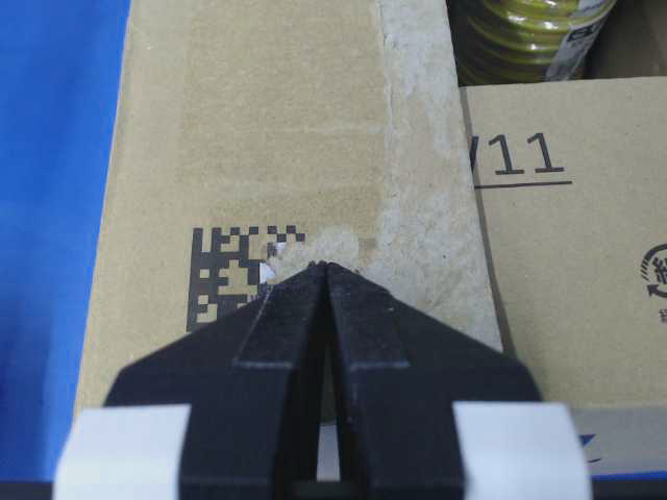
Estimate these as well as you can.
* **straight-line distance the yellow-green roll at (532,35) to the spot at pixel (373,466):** 32.0 cm.
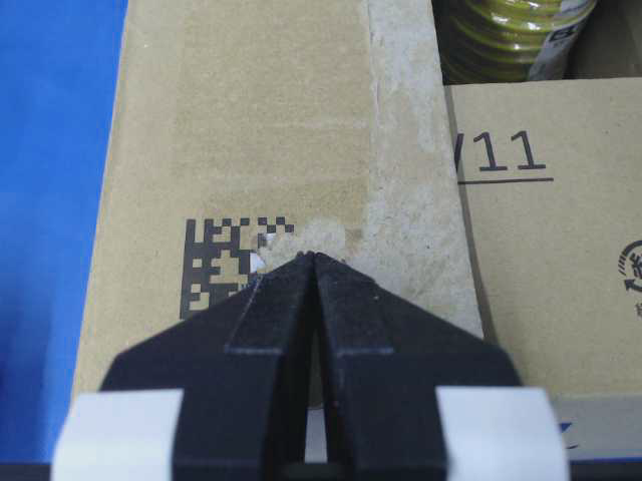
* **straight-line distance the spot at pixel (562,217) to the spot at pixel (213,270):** 11.6 cm.
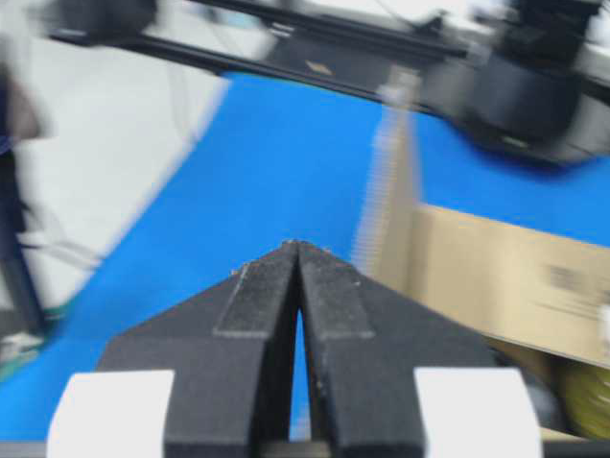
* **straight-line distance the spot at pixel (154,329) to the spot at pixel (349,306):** 3.4 cm.
